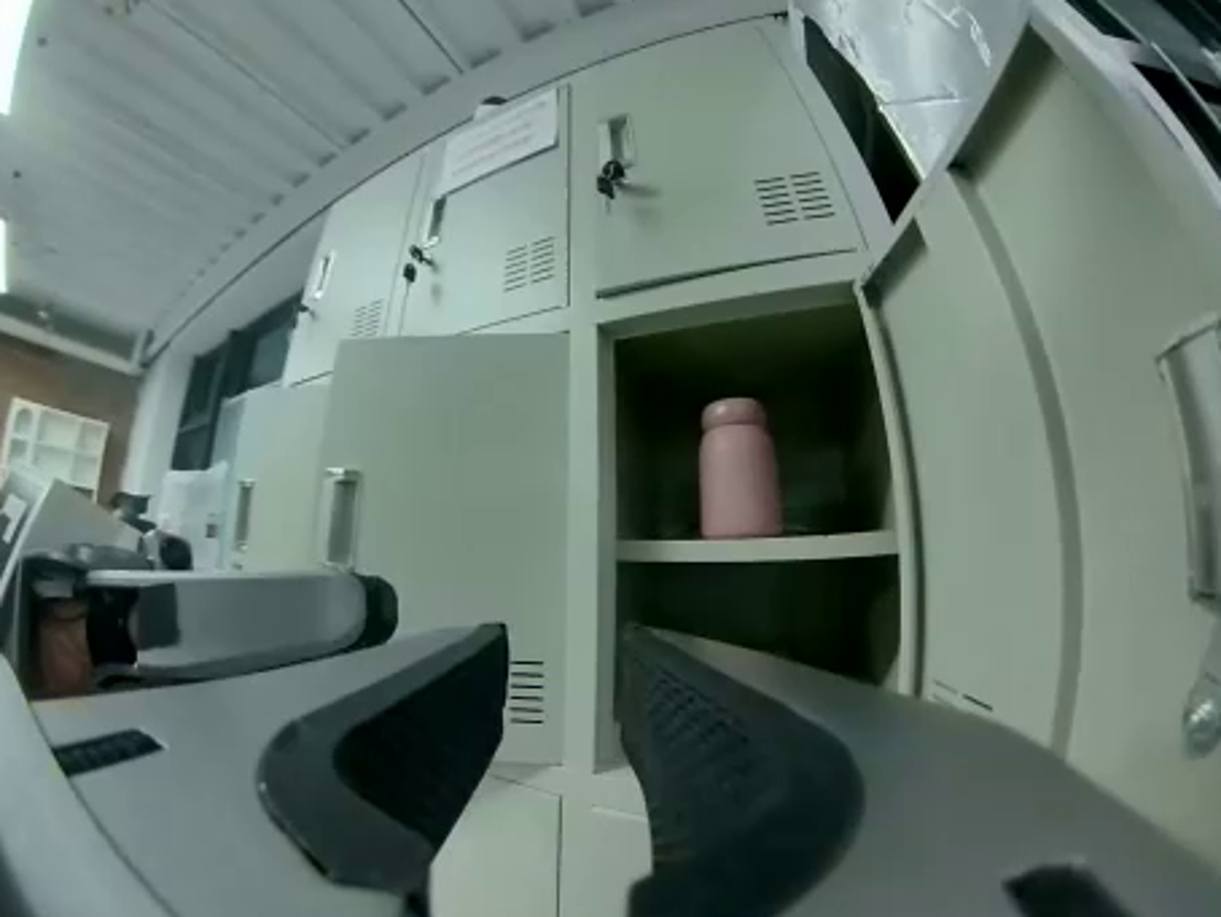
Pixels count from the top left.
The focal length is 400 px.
<question>Measure the width of the pink bottle from the image. Round it.</question>
<answer>7 centimeters.</answer>
<question>From the camera, how far is the pink bottle? Round it.</question>
<answer>36 centimeters.</answer>
